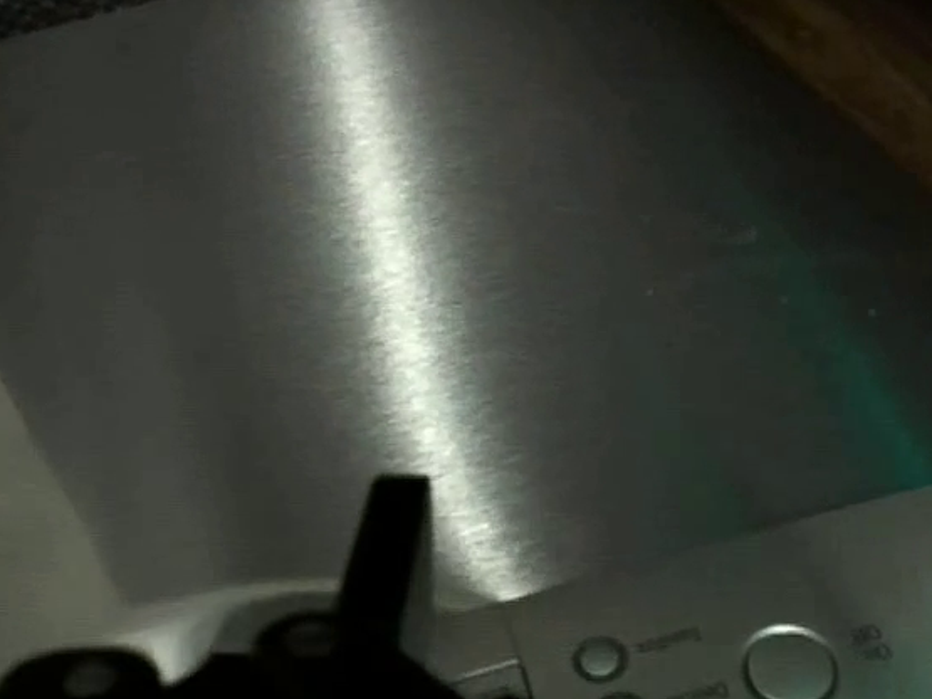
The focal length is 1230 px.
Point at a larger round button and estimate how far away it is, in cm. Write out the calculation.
Location: (791, 672)
Edge pixels: (744, 669), (837, 669)
Apparent size = 837 - 744 = 93 px
True size ≈ 2.1 cm
Distance = focal length × true size / apparent size = 1230 × 2.1 / 93 = 27.8 cm
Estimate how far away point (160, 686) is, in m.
0.109
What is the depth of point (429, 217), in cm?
51.5
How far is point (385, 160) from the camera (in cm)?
56.4
